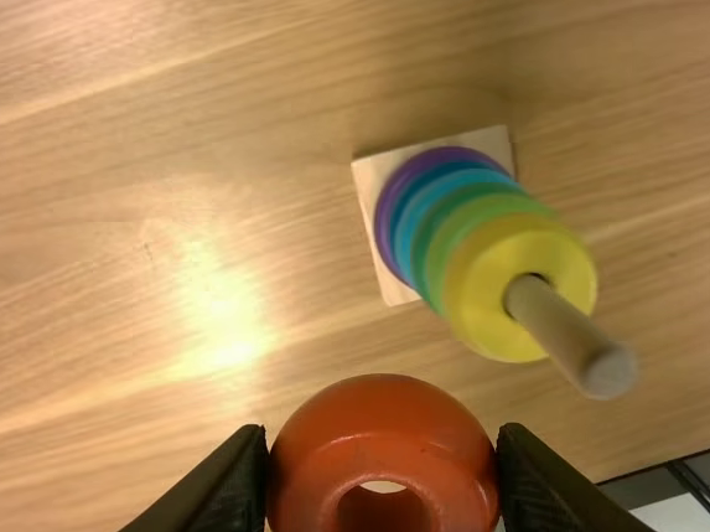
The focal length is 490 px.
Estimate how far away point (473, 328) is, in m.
0.151
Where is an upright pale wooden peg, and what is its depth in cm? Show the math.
Location: (570, 336)
Edges: (551, 358), (586, 316)
Apparent span = sqrt((586 - 551)**2 + (358 - 316)**2) = 55 px
True span ~ 1.3 cm
Depth = focal length * true span / apparent span = 490 * 1.3 / 55 = 11.6 cm
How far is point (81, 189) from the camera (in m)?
0.260
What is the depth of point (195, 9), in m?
0.239
